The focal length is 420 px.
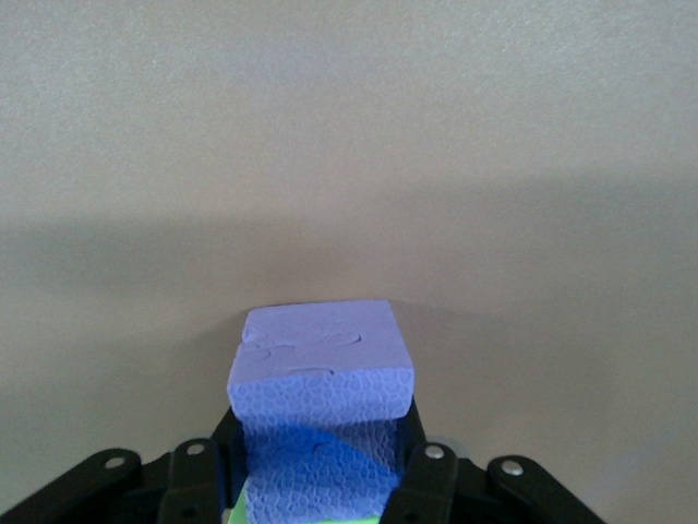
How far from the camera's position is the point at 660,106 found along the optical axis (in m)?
0.161

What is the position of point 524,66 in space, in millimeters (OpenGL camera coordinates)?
(64, 74, -155)

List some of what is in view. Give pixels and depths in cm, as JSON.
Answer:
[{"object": "purple block", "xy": [322, 370], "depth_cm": 12.8}]

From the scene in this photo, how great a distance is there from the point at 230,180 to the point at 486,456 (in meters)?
0.178

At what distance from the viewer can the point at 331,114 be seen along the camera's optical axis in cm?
15.9

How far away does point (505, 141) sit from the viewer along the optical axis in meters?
0.164

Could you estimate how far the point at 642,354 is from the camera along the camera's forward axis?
194mm

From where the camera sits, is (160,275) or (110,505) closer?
(110,505)

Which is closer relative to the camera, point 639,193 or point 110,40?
point 110,40

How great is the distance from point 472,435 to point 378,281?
9.3cm

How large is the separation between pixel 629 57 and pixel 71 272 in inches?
9.29

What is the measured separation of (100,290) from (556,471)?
234 millimetres

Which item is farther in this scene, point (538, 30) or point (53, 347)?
point (53, 347)

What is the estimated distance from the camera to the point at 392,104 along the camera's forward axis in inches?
6.25

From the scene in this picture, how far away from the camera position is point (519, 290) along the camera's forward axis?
183 mm

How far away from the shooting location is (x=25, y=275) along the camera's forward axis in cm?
17.6

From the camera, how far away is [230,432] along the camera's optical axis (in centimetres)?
12.7

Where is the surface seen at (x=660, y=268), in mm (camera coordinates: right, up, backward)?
(133, -1, -181)
